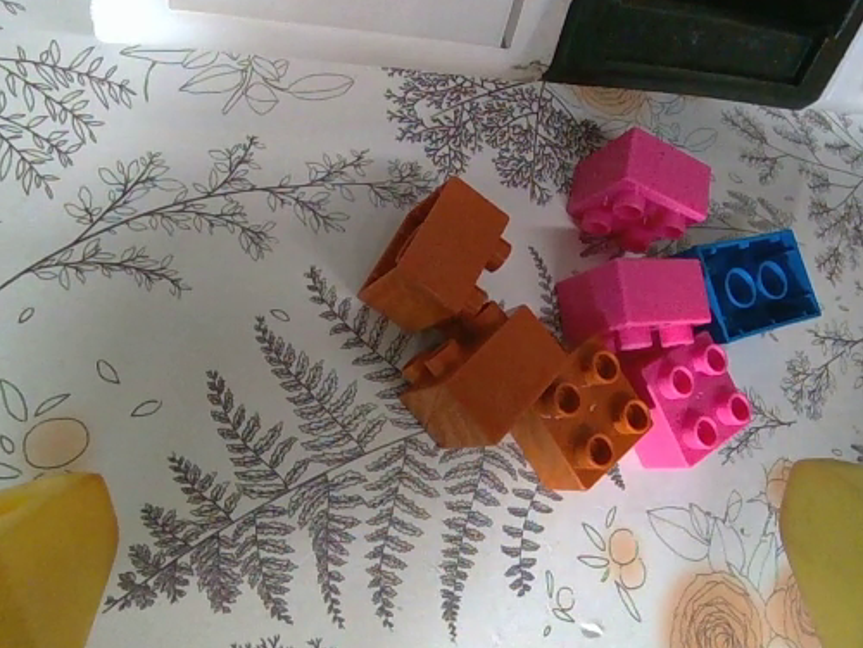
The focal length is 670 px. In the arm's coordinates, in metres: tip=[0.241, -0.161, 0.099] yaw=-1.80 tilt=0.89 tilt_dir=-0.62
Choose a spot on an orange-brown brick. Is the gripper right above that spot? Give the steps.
Orange-brown brick: at (472, 387)
Going straight down, the gripper lands at: (300, 500)
Gap right in the image ≈ 0.032 m
Gap up in the image ≈ 0.025 m
Image right, in the arm's axes = (cos(yaw), sin(yaw)) = (cos(-1.80), sin(-1.80)) = (-0.227, -0.974)
Image up, in the arm's axes = (-sin(yaw), cos(yaw)) = (0.974, -0.227)
Move = gap right * image right + gap up * image up = 0.032 * (-0.227, -0.974) + 0.025 * (0.974, -0.227) = (0.017, -0.037) m
Goal = tip + move = (0.241, -0.161) + (0.017, -0.037) = (0.258, -0.198) m
Length of the move = sqrt(0.017^2 + (-0.037)^2) = 0.041 m
Lined up (within 0.02 m)? 0.041 >= 0.02, so no
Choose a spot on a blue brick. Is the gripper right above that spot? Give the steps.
Blue brick: at (756, 275)
Going straight down, the gripper lands at: (300, 500)
Gap right in the image ≈ 0.143 m
Gap up in the image ≈ 0.068 m
Image right, in the arm's axes = (cos(yaw), sin(yaw)) = (cos(-1.80), sin(-1.80)) = (-0.227, -0.974)
Image up, in the arm's axes = (-sin(yaw), cos(yaw)) = (0.974, -0.227)
Move = gap right * image right + gap up * image up = 0.143 * (-0.227, -0.974) + 0.068 * (0.974, -0.227) = (0.034, -0.155) m
Goal = tip + move = (0.241, -0.161) + (0.034, -0.155) = (0.275, -0.316) m
Length of the move = sqrt(0.034^2 + (-0.155)^2) = 0.159 m
Lined up (within 0.02 m)? 0.159 >= 0.02, so no
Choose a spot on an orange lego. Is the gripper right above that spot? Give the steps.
Orange lego: at (422, 280)
Going straight down, the gripper lands at: (300, 500)
Gap right in the image ≈ 0.019 m
Gap up in the image ≈ 0.050 m
Image right, in the arm's axes = (cos(yaw), sin(yaw)) = (cos(-1.80), sin(-1.80)) = (-0.227, -0.974)
Image up, in the arm's axes = (-sin(yaw), cos(yaw)) = (0.974, -0.227)
Move = gap right * image right + gap up * image up = 0.019 * (-0.227, -0.974) + 0.050 * (0.974, -0.227) = (0.044, -0.030) m
Goal = tip + move = (0.241, -0.161) + (0.044, -0.030) = (0.285, -0.191) m
Length of the move = sqrt(0.044^2 + (-0.030)^2) = 0.053 m
Lined up (within 0.02 m)? 0.053 >= 0.02, so no
